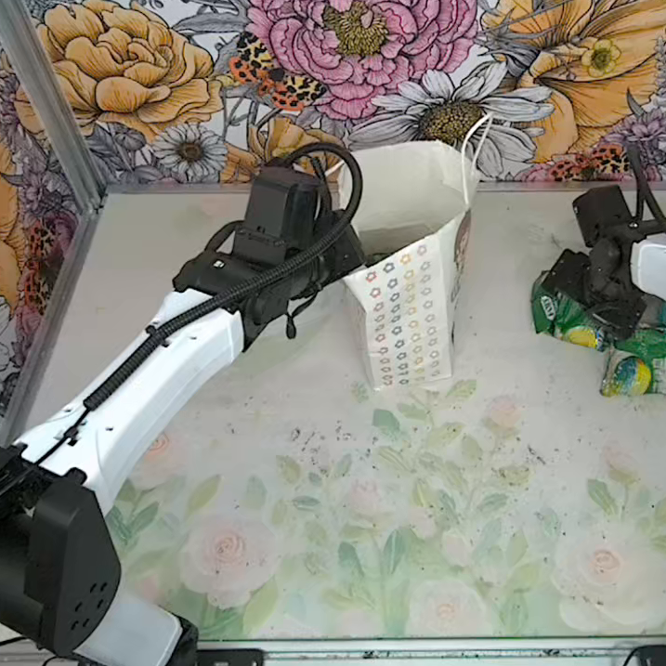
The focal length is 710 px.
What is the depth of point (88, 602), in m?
0.458
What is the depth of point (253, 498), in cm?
89.4
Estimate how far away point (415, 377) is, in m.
0.966
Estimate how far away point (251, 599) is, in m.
0.815
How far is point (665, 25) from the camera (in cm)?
104.4
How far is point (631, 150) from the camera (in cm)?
122.7
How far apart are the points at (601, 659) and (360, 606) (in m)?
0.276
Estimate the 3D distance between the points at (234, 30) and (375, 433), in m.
0.618
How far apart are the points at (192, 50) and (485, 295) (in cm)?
57.8
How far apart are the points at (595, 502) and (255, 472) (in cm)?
43.5
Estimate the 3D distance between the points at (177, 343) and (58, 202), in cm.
77.3
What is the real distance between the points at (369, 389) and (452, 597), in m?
0.289
